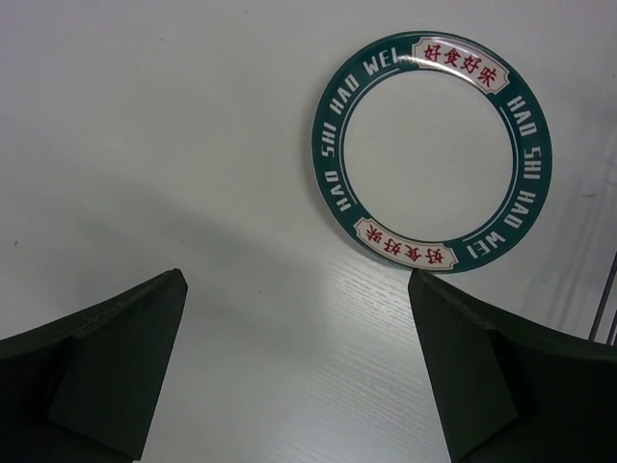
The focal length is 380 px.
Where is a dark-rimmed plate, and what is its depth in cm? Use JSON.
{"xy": [431, 151], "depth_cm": 28.5}
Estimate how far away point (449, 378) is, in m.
0.110
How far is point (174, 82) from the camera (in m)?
0.276
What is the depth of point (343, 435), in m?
0.262
